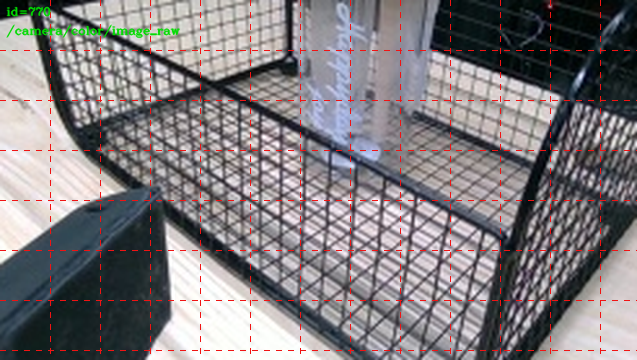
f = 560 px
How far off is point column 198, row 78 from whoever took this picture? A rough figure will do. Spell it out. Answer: Twenty-five centimetres
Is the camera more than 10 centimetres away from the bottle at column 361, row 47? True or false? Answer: True
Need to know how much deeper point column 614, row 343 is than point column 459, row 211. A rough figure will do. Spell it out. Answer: Nine centimetres
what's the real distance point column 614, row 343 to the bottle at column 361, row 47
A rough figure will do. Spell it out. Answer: Twenty centimetres
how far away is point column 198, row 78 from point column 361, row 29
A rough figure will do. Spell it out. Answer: Nine centimetres
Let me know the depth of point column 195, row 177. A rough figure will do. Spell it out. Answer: Thirty-seven centimetres
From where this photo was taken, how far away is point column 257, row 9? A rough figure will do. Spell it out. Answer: Sixty-six centimetres
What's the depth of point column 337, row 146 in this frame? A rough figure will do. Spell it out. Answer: Twenty centimetres
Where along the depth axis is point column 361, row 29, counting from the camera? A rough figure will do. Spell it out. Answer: Twenty-nine centimetres
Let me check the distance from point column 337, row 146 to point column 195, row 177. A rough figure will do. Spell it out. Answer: Eighteen centimetres
